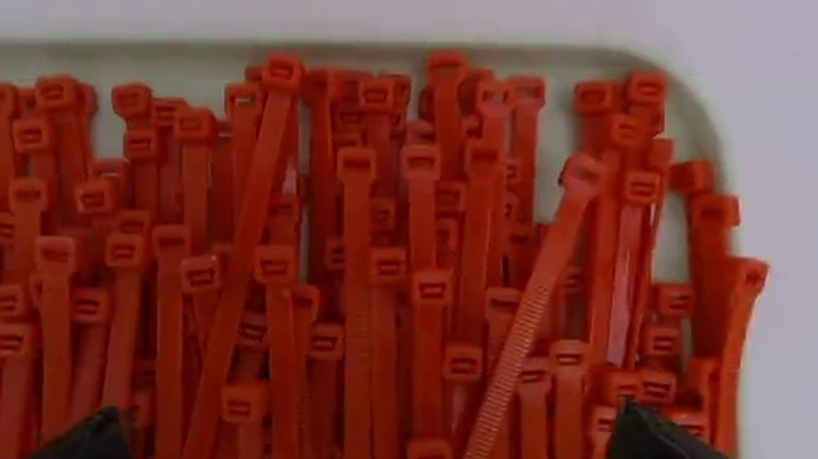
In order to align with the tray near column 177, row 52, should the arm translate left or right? left
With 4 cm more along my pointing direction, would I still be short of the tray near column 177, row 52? yes
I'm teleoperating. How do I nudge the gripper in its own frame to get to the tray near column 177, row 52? 5.0 cm left / 4.6 cm up / 8.5 cm forward
